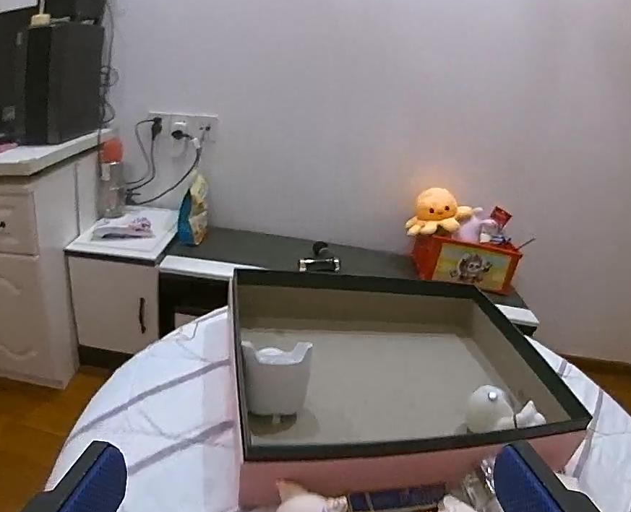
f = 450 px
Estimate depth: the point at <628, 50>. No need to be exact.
50 in
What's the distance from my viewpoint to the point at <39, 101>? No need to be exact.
41 in
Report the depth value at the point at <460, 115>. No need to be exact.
56 in
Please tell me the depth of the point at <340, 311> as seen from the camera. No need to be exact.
19 in
